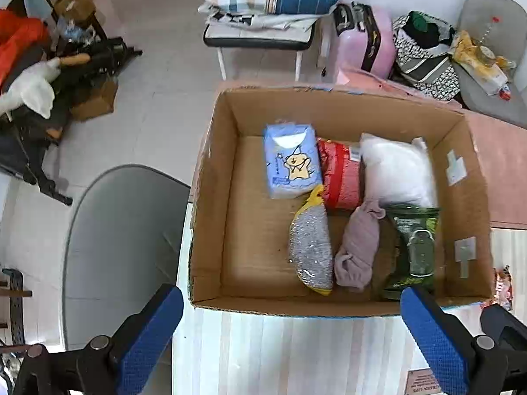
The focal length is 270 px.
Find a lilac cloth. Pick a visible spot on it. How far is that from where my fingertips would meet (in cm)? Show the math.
Where the fingertips would meet: at (290, 276), depth ≈ 13.1 cm
Lilac cloth: at (359, 240), depth ≈ 31.2 cm
Ahead = object depth − fingertip depth = 31.2 − 13.1 = 18.1 cm
Right of the fingertips ≈ 8.3 cm
Down from the fingertips ≈ 0.6 cm
Distance = √(ahead² + right² + down²) = √(18.1² + 8.3² + 0.6²) = 19.9 cm
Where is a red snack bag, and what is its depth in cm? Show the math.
Position in the image: (340, 159)
Opposite edges: (338, 142), (339, 208)
Size in pixels = √((339 − 338)² + (208 − 142)²) = 66 px
Physical size ≈ 9.0 cm
Depth = focal length × physical size / size in pixels = 270 × 9.0 / 66 = 36.8 cm
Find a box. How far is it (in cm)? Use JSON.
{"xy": [100, 102], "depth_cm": 116.9}
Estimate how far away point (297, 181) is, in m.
0.344
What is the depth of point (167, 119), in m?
1.222
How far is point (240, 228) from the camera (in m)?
0.352
